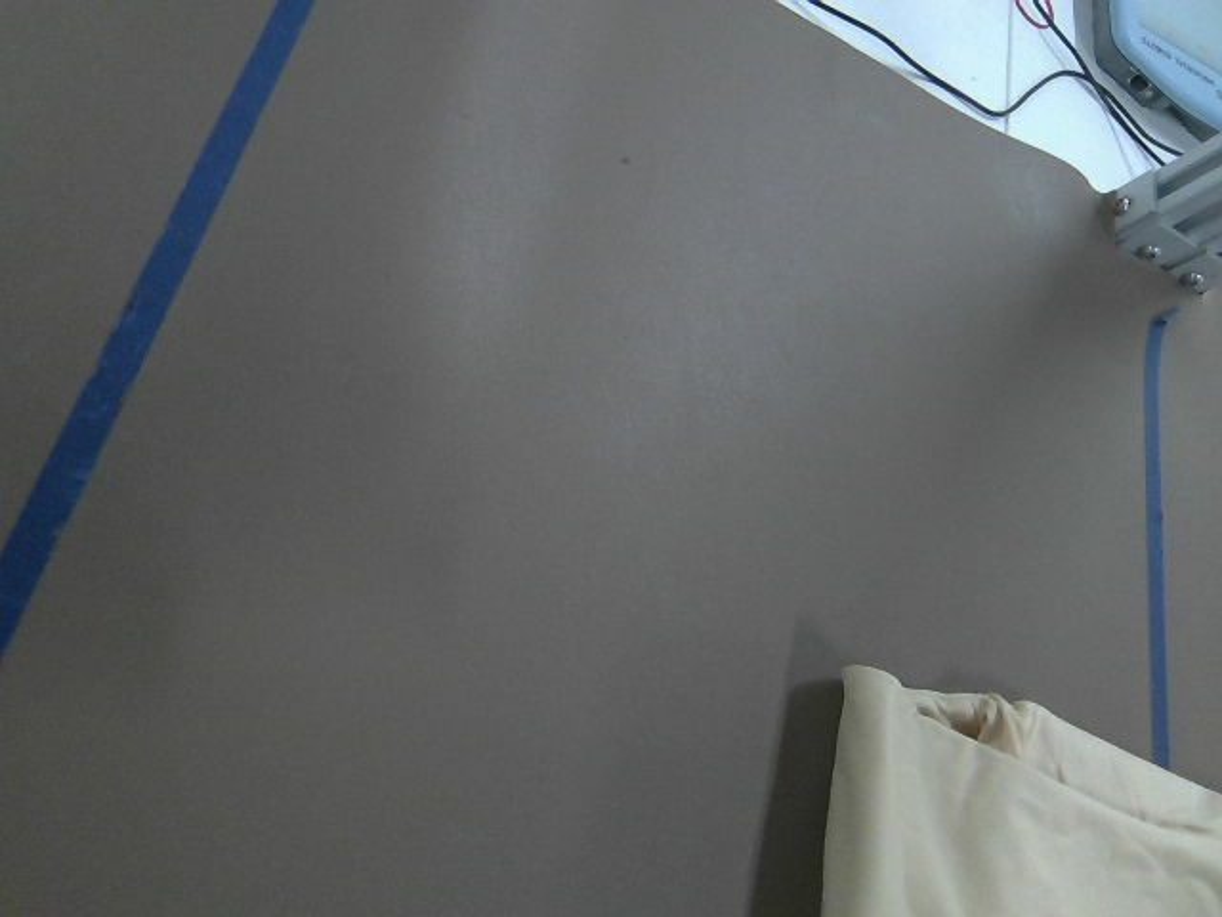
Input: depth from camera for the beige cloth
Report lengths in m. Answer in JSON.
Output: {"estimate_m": 0.298}
